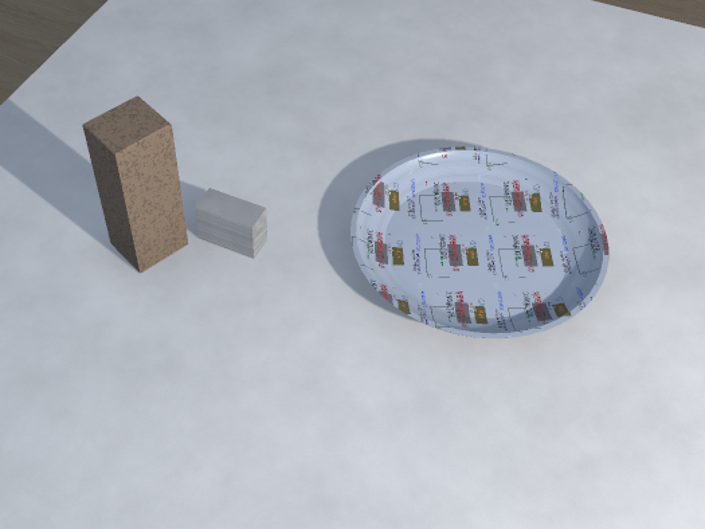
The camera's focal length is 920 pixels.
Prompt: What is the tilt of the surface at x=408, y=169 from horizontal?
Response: 35 deg.

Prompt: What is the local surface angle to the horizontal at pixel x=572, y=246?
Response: 21 deg.

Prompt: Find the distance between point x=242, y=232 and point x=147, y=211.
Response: 7.1 centimeters.

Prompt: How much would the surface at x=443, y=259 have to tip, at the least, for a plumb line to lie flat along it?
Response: 90 deg.

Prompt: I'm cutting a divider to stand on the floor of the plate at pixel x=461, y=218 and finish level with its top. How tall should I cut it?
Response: 1.3 centimeters.

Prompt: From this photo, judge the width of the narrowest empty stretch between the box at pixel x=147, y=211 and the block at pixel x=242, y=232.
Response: 0.9 centimeters.

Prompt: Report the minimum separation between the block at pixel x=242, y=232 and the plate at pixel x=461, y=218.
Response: 6.0 centimeters.

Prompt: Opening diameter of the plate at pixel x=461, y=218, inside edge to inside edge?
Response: 17.4 centimeters.

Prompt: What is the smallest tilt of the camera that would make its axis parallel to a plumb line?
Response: 40 deg.

